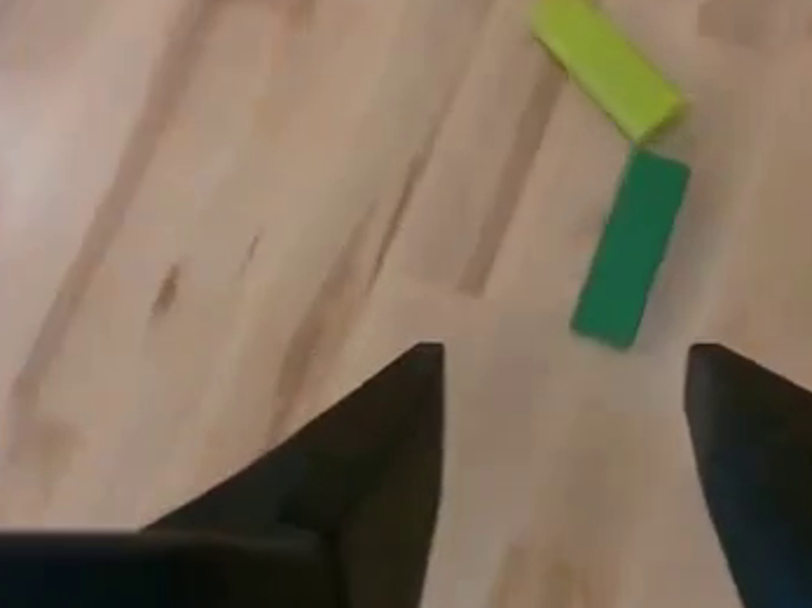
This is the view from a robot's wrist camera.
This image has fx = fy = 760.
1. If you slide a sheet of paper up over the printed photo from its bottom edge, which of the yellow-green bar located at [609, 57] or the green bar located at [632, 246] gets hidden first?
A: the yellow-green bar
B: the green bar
B
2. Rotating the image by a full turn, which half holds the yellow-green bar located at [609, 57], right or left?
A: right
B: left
A
